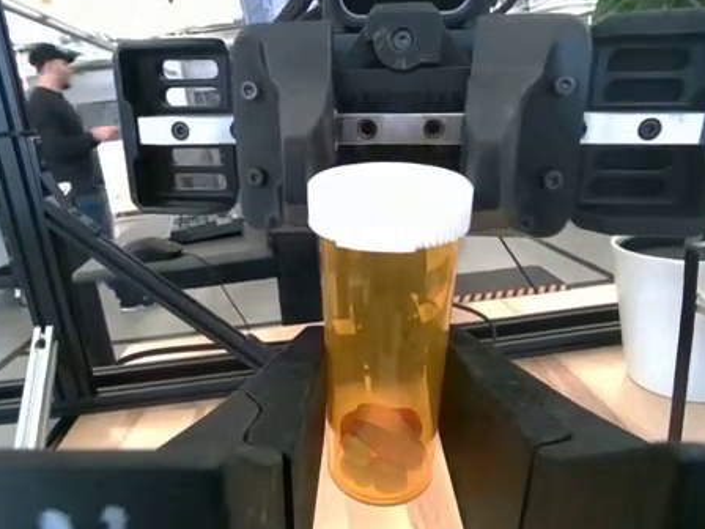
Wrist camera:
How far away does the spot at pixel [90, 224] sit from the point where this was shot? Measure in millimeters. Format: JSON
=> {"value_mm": 499}
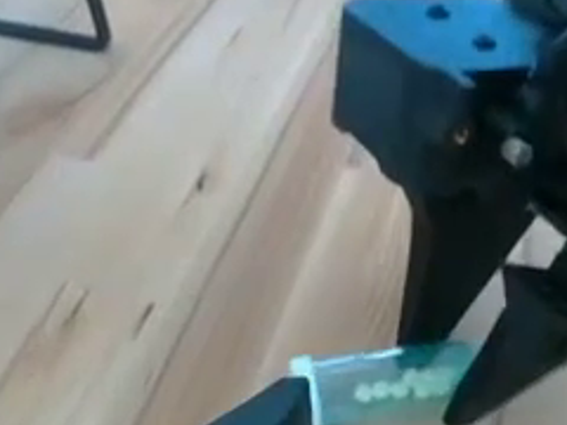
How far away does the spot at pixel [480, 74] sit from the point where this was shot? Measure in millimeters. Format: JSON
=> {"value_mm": 183}
